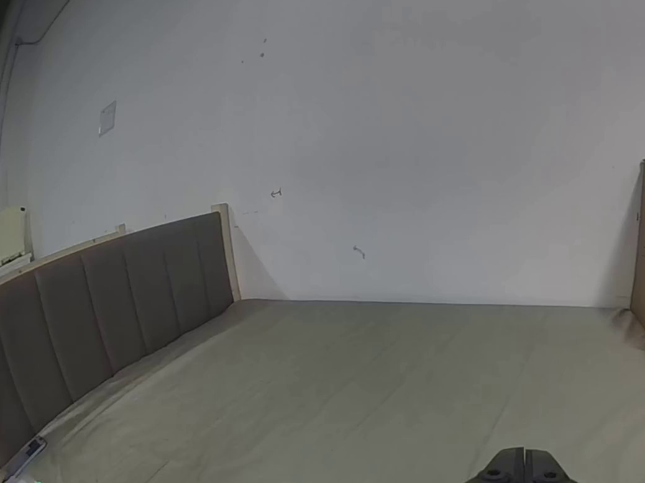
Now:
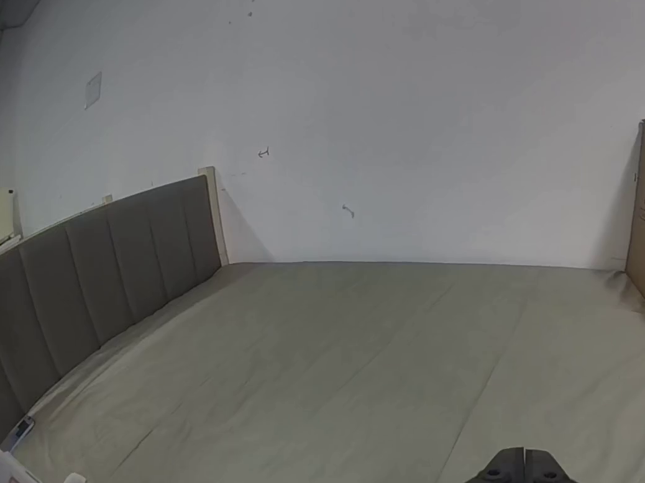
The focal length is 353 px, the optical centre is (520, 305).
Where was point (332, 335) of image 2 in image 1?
[346, 374]
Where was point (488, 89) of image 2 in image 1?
[494, 134]
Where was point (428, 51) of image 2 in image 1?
[436, 97]
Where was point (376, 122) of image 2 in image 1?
[387, 165]
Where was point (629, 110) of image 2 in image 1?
[630, 151]
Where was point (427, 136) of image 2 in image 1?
[436, 180]
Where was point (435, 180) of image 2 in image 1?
[444, 222]
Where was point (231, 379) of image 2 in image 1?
[247, 414]
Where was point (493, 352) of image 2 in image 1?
[503, 393]
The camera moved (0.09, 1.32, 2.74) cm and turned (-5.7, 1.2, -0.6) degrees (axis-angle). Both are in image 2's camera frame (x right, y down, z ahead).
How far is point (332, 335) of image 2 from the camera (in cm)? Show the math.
In image 1: (346, 374)
Lens distortion: too large to triangulate
Estimated depth ≈ 66.2 cm
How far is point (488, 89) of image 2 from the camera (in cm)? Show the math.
In image 1: (494, 134)
Lens distortion: too large to triangulate
Estimated depth ≈ 91.2 cm
